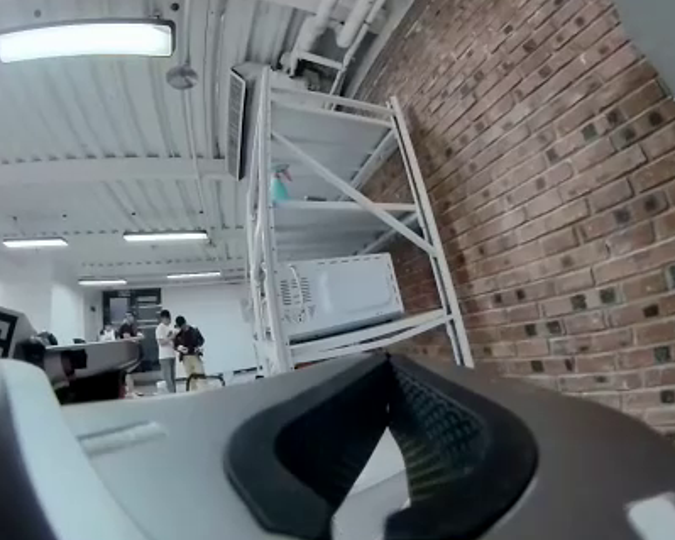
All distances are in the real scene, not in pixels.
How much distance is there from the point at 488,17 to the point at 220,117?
7.161 ft

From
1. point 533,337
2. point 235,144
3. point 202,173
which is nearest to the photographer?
point 533,337

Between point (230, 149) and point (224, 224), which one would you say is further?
point (224, 224)

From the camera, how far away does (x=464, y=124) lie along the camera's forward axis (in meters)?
0.751

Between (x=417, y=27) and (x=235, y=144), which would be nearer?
(x=417, y=27)

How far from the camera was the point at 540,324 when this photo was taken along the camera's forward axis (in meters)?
0.607

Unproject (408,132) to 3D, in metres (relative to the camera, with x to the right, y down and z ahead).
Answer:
(0.317, -0.642, 1.048)

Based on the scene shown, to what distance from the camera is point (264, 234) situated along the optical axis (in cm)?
66.9

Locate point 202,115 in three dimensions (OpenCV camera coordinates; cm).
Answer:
(-123.2, -126.5, 191.2)

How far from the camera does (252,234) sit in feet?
5.291

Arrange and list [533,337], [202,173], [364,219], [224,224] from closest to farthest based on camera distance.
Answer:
[533,337]
[364,219]
[202,173]
[224,224]

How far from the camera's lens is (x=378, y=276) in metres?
0.922

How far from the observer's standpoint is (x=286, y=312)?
2.615 feet

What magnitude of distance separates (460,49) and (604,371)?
120.1 cm

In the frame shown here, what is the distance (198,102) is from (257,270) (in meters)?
1.578

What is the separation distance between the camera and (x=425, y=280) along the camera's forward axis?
1081 millimetres

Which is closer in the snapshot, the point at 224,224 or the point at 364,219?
the point at 364,219

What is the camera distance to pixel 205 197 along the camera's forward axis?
10.779ft

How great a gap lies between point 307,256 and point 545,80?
49.17 inches

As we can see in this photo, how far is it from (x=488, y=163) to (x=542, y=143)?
200 millimetres

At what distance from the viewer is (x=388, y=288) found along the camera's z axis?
91.8 centimetres

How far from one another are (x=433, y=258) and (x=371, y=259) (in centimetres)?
23.1

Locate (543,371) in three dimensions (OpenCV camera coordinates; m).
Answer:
(0.605, 0.339, 0.607)
